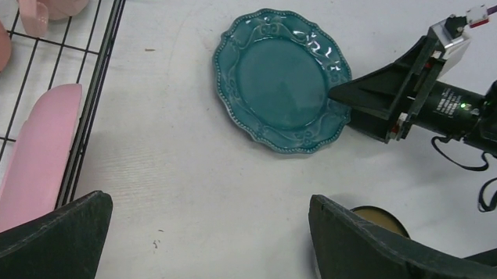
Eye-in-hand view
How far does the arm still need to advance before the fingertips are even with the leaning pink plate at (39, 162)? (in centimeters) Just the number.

3.8

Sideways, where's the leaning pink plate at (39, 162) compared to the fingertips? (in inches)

left by 3.8

